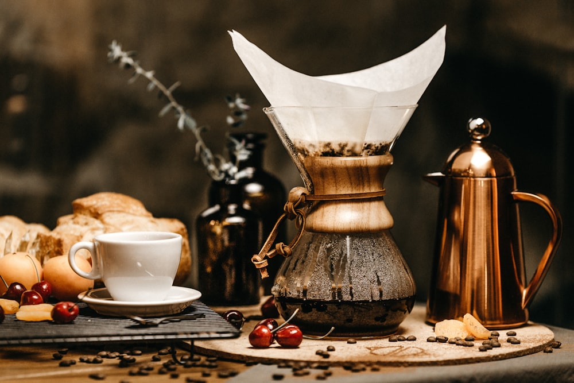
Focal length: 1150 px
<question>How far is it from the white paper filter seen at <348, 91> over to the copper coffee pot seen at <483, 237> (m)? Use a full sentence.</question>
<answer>The actual distance between the white paper filter seen at <348, 91> and the copper coffee pot seen at <483, 237> is close to 0.20 metres.</answer>
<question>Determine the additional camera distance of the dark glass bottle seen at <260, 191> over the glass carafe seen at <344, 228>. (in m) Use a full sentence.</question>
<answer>Relative to the glass carafe seen at <344, 228>, the dark glass bottle seen at <260, 191> is further back by 0.26 metres.</answer>
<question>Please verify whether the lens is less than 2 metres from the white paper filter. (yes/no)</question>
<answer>yes</answer>
